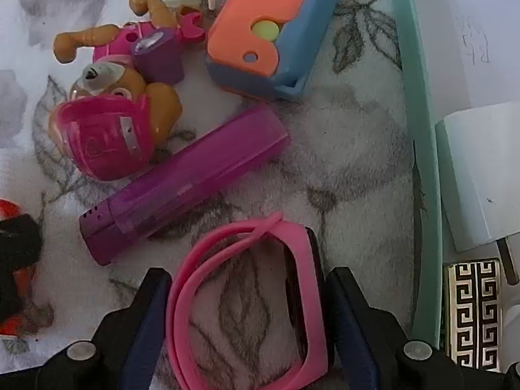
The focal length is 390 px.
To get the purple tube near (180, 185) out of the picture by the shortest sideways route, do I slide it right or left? Left.
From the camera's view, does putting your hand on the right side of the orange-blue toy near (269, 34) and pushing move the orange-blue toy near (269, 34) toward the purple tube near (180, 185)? Yes.
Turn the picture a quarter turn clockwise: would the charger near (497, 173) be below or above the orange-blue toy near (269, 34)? Below.
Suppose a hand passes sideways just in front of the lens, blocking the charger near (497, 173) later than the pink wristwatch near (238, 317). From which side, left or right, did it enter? Left.
